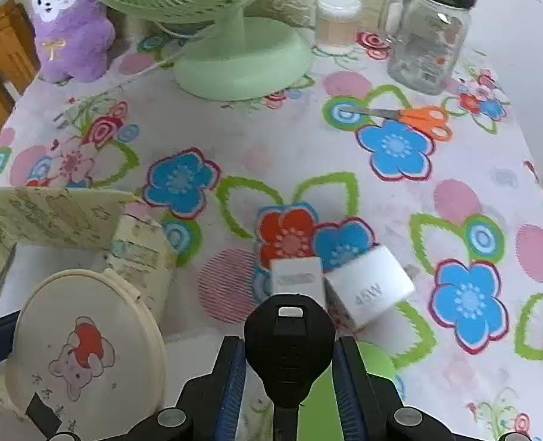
Question: closer to camera: the surface at (445, 166) or the surface at (292, 425)?
Answer: The surface at (292, 425).

Question: need distance the surface at (114, 185) to the surface at (171, 60)
A rough figure will do.
Answer: 21 cm.

Question: How far from the camera would you say the surface at (161, 325) is? A rough figure will do.
Answer: 28 cm.

Question: Say the depth of the surface at (114, 185). A rough figure will do.
Answer: 35 cm.

Question: what is distance of the surface at (172, 100) to the camera
A rough figure will do.
Answer: 41 cm.

Question: What's the camera's distance to the surface at (171, 60)? A rough figure will do.
Answer: 45 cm.

Question: What's the length of the vector from the surface at (161, 325) to the surface at (445, 166)? A rough figure will do.
Answer: 31 cm.

Question: What is the direct line distance between the surface at (142, 34) and the surface at (172, 100)? A rough figure will do.
Answer: 20 cm.

